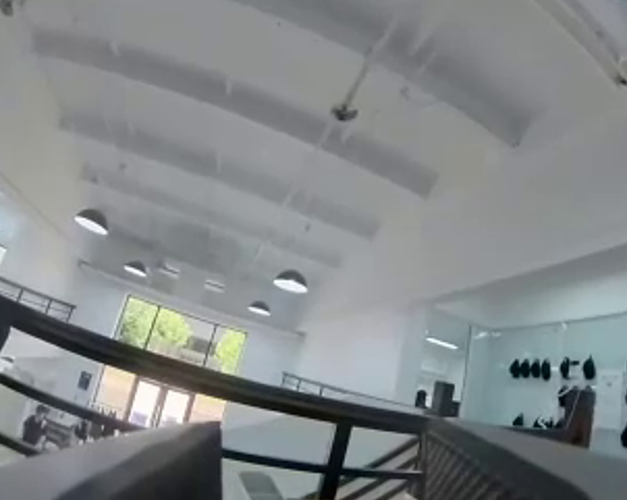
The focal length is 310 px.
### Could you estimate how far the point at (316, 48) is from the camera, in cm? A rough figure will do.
roughly 272 cm

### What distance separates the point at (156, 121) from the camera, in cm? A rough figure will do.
roughly 414 cm

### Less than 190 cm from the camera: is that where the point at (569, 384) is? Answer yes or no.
no

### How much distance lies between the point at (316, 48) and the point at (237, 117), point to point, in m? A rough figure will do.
roughly 1.32 m

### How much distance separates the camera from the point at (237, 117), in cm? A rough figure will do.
roughly 360 cm

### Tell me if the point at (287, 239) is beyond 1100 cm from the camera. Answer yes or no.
no

